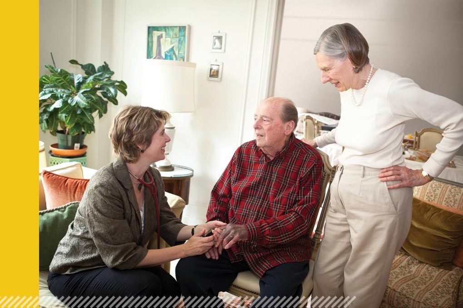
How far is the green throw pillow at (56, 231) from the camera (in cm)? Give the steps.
Endpoints: (74, 201), (40, 270)
Actual span ≈ 35.8 cm
Span in pixels = √((74 - 40)² + (270 - 201)²) = 77 px
Focal length ≈ 360 px
Distance = focal length × actual span / span in pixels = 360 × 35.8 / 77 = 167.4 cm
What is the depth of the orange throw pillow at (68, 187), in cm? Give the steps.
Endpoints: (41, 179), (89, 179)
Actual span ≈ 24.4 cm
Span in pixels = 89 - 41 = 48 px
Distance = focal length × actual span / span in pixels = 360 × 24.4 / 48 = 183.0 cm
